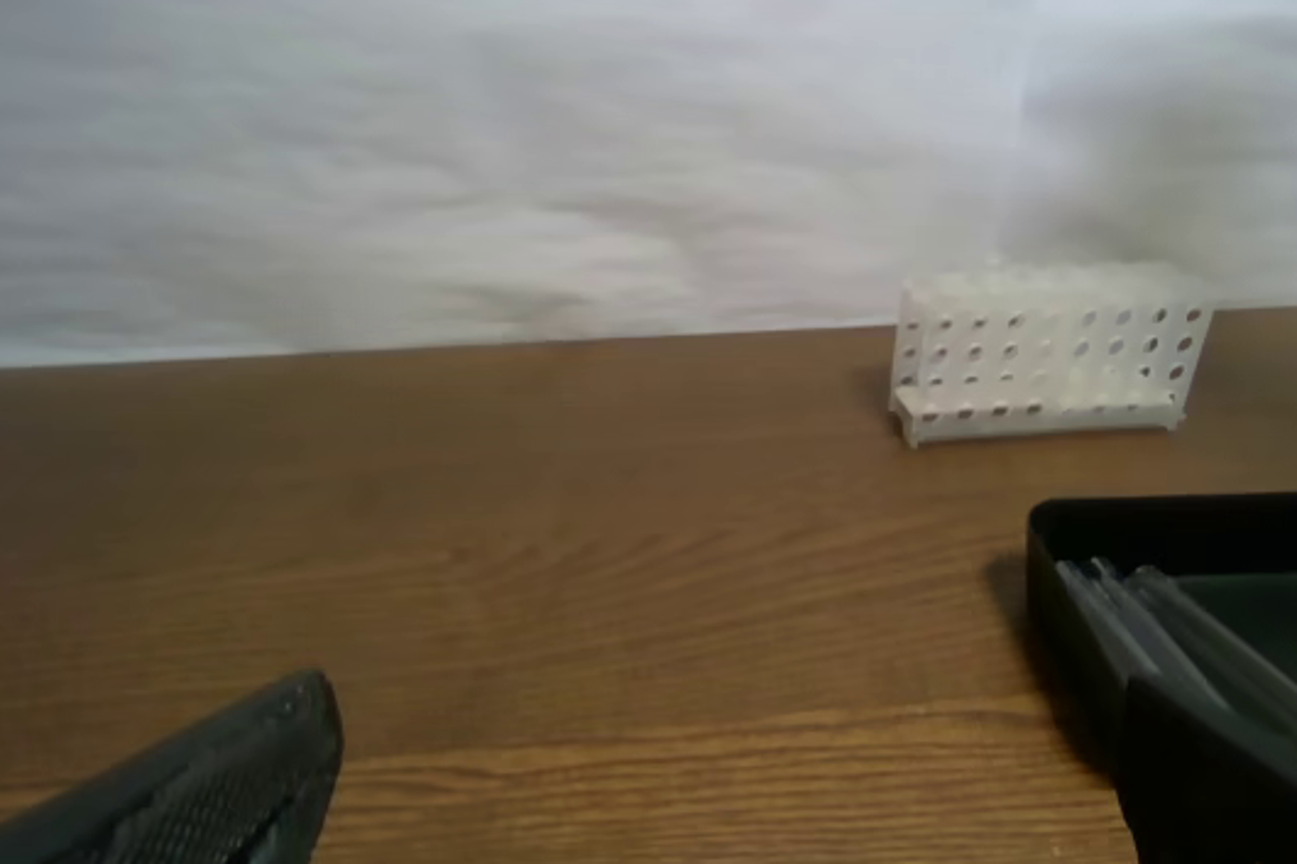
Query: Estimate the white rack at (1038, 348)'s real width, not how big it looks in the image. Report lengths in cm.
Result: 9.9 centimeters
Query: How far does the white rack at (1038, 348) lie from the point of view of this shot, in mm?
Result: 464 millimeters
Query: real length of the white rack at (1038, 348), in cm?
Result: 18.2 centimeters
